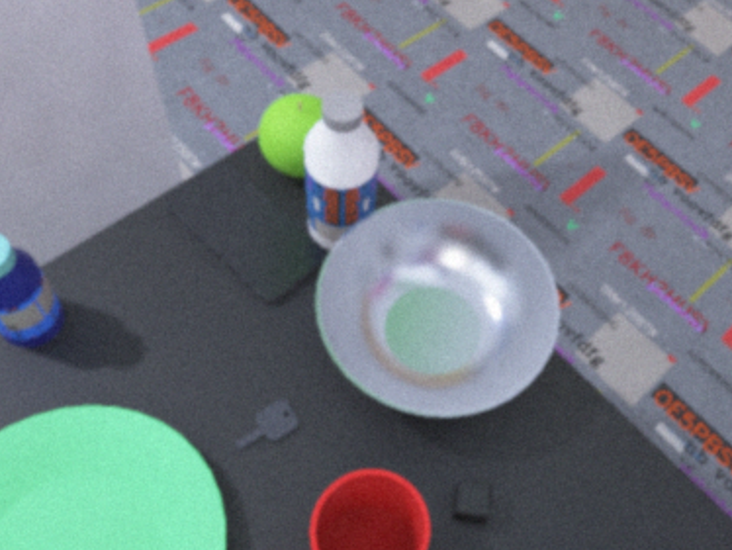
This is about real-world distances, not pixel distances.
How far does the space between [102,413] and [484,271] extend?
1.035 ft

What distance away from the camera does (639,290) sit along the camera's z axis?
56.99 inches

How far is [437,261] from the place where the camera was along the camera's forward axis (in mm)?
717

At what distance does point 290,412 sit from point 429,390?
0.108 m

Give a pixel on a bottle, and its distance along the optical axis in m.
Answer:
[339, 169], 0.634 m

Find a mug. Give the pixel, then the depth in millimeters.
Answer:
(374, 547), 611 millimeters

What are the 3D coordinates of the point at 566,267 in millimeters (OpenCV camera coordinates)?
(359, -14, 1467)

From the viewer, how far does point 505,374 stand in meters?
0.654

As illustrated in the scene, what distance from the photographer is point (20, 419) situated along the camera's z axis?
0.657 metres

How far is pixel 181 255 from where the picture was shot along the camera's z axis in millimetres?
728

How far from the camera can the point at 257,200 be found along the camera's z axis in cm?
74.7

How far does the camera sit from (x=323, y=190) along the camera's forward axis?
66.0 cm

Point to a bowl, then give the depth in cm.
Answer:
[437,308], 70.5 cm

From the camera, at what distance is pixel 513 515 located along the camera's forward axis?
0.626m

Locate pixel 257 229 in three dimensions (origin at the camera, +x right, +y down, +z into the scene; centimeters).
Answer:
(-9.1, -3.9, 73.3)
